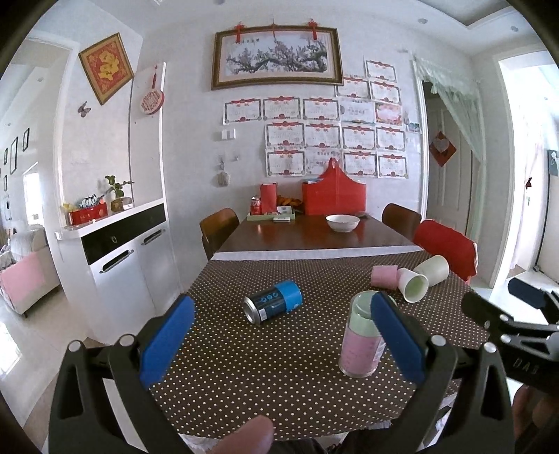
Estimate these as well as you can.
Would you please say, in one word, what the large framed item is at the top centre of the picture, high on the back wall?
Painting
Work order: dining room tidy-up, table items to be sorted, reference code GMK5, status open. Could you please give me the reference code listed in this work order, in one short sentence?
The reference code is GMK5.
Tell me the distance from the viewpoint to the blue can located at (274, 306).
1.4 feet.
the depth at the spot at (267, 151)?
4.8 feet.
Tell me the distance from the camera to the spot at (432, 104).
5.8 feet.
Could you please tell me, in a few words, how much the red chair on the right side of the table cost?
Can't tell from the photo.
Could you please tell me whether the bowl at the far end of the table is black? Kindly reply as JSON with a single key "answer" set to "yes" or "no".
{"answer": "no"}
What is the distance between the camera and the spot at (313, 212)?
4.5 feet.
